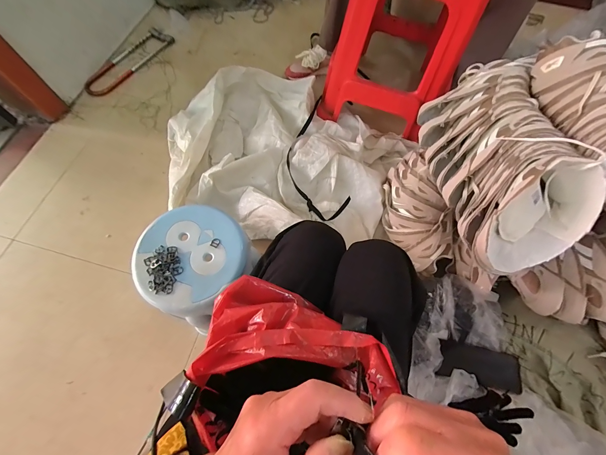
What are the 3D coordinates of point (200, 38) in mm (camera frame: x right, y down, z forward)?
(-420, -776, 1099)

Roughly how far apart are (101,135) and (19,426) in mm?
779

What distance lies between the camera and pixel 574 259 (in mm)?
521

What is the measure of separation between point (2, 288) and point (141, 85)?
2.420 ft

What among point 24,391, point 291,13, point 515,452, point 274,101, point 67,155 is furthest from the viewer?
point 291,13

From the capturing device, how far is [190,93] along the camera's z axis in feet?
3.28

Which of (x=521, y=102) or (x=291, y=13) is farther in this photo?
(x=291, y=13)

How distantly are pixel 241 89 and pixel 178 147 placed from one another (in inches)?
12.50

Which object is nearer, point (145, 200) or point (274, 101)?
point (145, 200)

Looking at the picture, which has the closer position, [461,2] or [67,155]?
[461,2]

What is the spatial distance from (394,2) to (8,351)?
5.650 ft

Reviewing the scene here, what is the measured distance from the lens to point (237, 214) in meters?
0.79

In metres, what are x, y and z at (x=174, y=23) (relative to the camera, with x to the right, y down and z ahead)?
(-0.532, -0.843, 1.103)

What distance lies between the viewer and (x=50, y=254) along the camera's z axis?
708mm

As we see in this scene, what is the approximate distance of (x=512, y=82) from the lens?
0.57 metres

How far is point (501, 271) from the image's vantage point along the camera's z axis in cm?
43.6

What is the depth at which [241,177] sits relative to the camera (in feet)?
2.56

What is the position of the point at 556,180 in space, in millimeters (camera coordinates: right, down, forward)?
(461, -85, 486)

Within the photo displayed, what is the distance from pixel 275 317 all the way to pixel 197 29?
4.237ft

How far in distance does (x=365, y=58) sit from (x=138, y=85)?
34.57 inches

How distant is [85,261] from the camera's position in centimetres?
72.3

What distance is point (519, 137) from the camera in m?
0.51

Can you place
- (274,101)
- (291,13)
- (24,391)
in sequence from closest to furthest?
(24,391) → (274,101) → (291,13)
